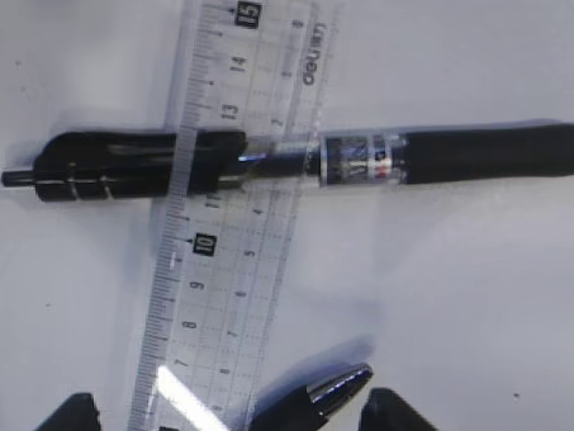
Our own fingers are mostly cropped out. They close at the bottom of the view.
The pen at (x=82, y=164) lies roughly 6.4 centimeters from the fingertips.
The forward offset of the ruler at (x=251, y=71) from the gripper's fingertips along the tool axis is 4.4 centimeters.
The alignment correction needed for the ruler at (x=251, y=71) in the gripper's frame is 0.7 centimeters to the right and 5.8 centimeters up.
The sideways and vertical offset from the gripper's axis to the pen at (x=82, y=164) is 3.1 centimeters to the left and 3.8 centimeters up.
